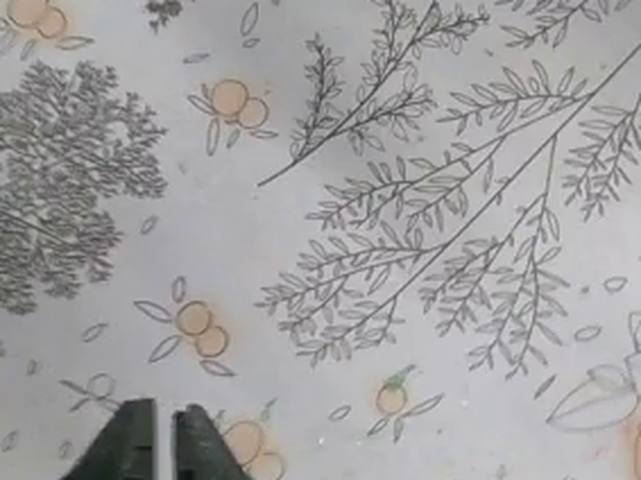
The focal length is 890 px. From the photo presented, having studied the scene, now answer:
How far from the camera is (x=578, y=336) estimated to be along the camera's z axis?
257 mm

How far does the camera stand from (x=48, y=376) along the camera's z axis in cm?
23.3

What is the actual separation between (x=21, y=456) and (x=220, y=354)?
0.062 meters

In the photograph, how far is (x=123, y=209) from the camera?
0.783 ft

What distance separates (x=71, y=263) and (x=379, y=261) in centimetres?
8.5

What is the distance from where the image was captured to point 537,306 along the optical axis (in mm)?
256

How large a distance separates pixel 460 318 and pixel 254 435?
0.065 m

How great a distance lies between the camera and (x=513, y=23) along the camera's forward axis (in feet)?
0.848

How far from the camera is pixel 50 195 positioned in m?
0.236

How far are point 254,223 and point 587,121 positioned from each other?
0.096 meters

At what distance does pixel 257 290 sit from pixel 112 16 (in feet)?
0.279

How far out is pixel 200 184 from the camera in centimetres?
24.2

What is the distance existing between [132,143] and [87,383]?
0.220ft

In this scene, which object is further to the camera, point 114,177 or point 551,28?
point 551,28

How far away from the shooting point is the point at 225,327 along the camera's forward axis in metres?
0.242

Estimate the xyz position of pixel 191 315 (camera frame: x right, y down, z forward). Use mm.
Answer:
(-36, 21, 240)

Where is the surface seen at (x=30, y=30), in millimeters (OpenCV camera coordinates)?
(-79, -58, 237)

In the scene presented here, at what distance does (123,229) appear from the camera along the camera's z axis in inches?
9.38

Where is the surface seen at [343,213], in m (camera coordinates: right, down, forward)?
(0.005, -0.007, 0.248)
